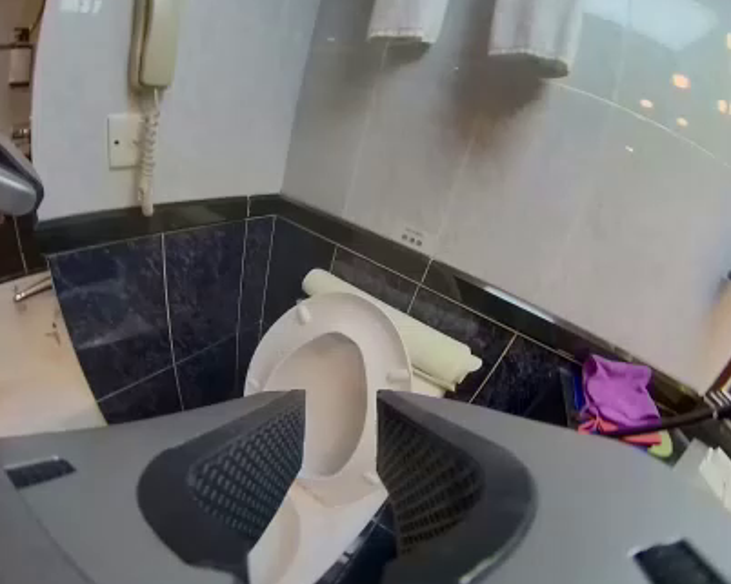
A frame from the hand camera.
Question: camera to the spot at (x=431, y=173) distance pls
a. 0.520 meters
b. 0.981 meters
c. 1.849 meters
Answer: a

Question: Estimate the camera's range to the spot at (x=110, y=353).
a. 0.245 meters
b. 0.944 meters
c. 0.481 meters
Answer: c

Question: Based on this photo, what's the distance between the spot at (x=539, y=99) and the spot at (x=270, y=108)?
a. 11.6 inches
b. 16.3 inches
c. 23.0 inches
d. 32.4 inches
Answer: c

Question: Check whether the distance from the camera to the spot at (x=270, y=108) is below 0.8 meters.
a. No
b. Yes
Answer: b

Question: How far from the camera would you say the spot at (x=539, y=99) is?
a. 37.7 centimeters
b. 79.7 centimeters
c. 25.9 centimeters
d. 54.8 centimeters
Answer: a

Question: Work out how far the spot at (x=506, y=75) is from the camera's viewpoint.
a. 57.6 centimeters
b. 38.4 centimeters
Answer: b

